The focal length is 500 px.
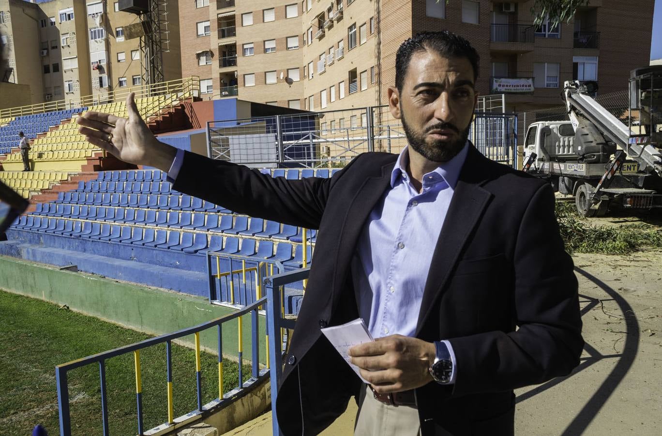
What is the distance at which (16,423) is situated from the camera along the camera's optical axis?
4.95 meters

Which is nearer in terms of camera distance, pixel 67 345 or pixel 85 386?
pixel 85 386

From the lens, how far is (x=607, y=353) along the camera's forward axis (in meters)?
4.47

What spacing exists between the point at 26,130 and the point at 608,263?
28897mm

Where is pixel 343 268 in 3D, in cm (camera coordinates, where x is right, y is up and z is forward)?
(4, -16, 158)

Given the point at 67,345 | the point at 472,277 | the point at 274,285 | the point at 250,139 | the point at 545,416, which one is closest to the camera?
the point at 472,277

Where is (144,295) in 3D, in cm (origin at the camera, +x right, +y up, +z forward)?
(-282, -118, 760)

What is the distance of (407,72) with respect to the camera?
60.9 inches

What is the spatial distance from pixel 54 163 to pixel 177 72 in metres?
31.3

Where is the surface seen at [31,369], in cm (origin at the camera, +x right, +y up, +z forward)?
(-379, -191, 634)

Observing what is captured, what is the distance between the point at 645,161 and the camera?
420 inches

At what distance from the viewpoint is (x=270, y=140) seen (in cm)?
1251

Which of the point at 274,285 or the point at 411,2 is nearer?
the point at 274,285

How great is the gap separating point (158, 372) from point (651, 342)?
529 centimetres

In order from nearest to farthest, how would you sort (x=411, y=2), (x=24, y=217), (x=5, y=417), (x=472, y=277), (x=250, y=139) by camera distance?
(x=472, y=277)
(x=5, y=417)
(x=250, y=139)
(x=24, y=217)
(x=411, y=2)

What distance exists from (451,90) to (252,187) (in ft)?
2.51

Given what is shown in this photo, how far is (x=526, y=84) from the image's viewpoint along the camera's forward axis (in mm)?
27922

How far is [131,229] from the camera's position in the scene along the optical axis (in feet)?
37.0

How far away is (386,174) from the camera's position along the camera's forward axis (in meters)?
1.72

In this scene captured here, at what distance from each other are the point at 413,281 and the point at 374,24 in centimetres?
2863

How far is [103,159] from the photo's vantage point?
18484 millimetres

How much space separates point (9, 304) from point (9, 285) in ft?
4.06
